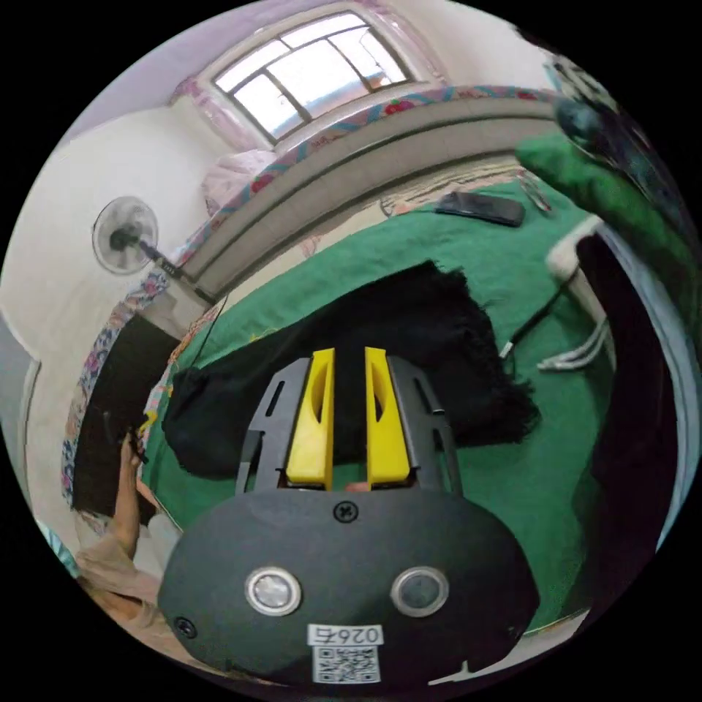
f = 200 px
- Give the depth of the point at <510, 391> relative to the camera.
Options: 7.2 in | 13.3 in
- 7.2 in
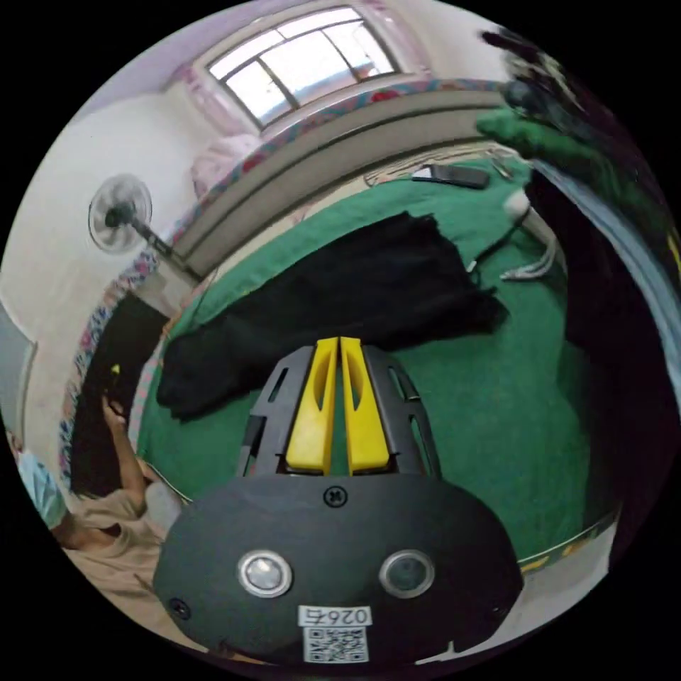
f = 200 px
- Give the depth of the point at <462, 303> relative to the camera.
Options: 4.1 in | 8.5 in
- 8.5 in
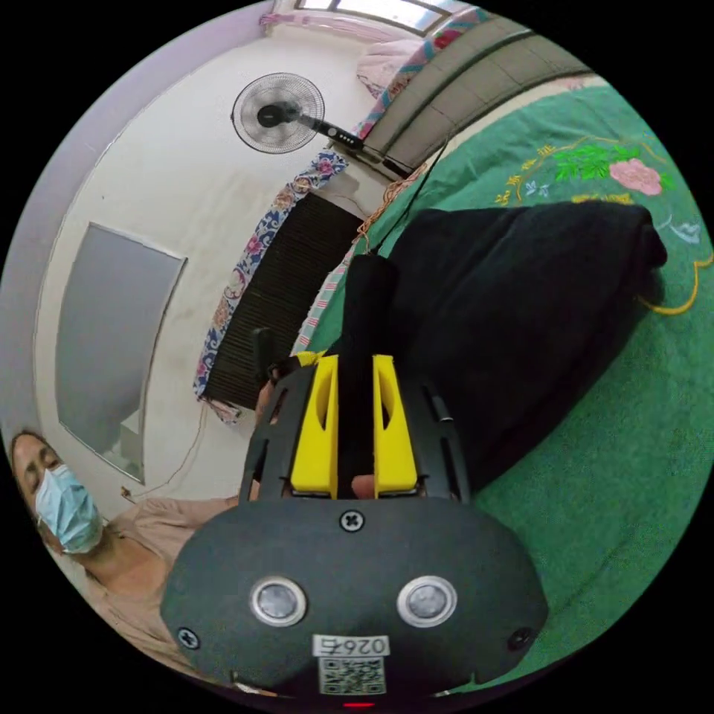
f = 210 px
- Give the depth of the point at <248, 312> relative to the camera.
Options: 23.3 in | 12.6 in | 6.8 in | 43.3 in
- 43.3 in
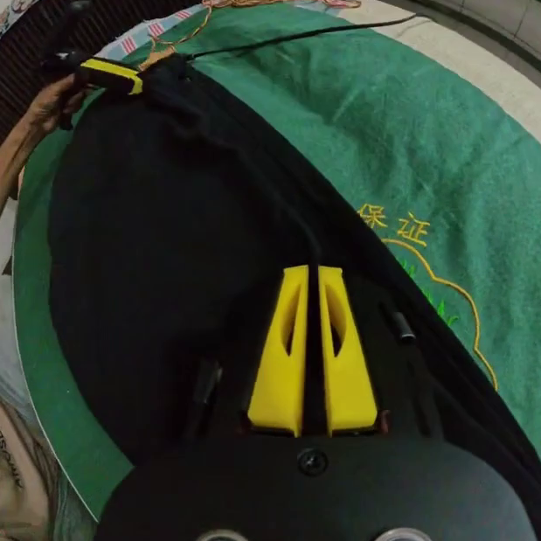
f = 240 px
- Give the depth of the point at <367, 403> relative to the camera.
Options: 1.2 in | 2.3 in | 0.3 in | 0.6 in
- 2.3 in
